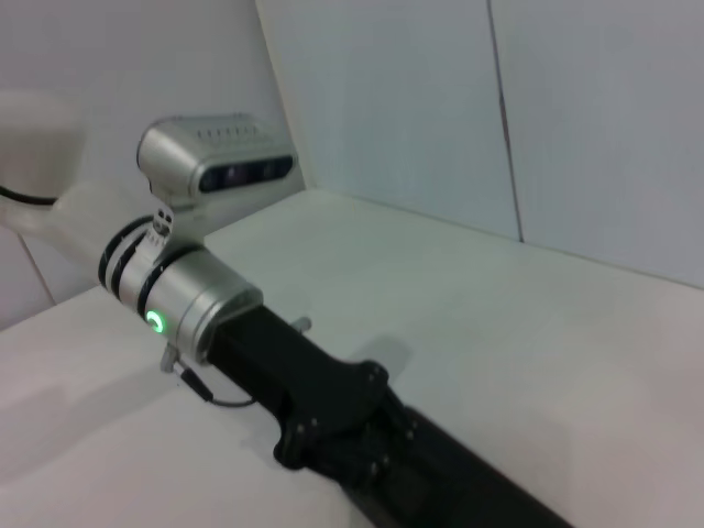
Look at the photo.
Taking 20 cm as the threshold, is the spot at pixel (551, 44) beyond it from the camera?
Yes

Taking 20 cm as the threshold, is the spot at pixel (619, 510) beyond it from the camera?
Yes

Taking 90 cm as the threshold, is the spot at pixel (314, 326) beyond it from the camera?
No

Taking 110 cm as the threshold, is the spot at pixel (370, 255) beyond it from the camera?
No

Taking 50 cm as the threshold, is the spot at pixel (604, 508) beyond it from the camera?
No

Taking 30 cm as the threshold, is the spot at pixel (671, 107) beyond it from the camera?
Yes

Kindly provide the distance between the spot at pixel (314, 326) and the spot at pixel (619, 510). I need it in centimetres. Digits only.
30.6

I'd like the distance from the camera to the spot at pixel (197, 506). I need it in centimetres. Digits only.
43.5

